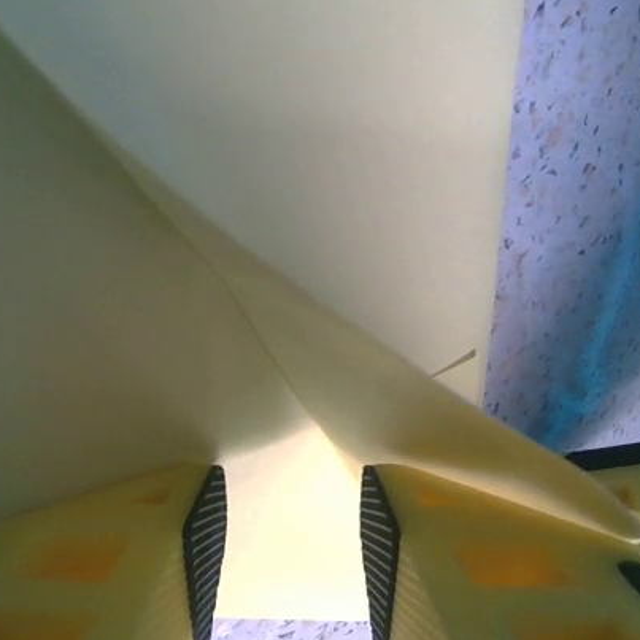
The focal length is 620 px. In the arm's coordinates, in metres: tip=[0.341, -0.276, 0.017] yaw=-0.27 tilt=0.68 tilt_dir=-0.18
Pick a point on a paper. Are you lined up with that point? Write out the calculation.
Paper: at (77, 345)
Going straight down, the gripper lands at: (264, 466)
Gap right in the image ≈ -0.026 m
Gap up in the image ≈ 0.031 m
Image right, in the arm's axes = (cos(yaw), sin(yaw)) = (cos(-0.27), sin(-0.27)) = (0.964, -0.267)
Image up, in the arm's axes = (-sin(yaw), cos(yaw)) = (0.267, 0.964)
Move = gap right × image right + gap up × image up = -0.026 × (0.964, -0.267) + 0.031 × (0.267, 0.964) = (-0.017, 0.037) m
New position = tip + move = (0.341, -0.276) + (-0.017, 0.037) = (0.324, -0.239) m
Length of the move = √((-0.017)² + 0.037²) = 0.041 m
Lined up (within 0.02 m)? 0.041 ≥ 0.02, so no
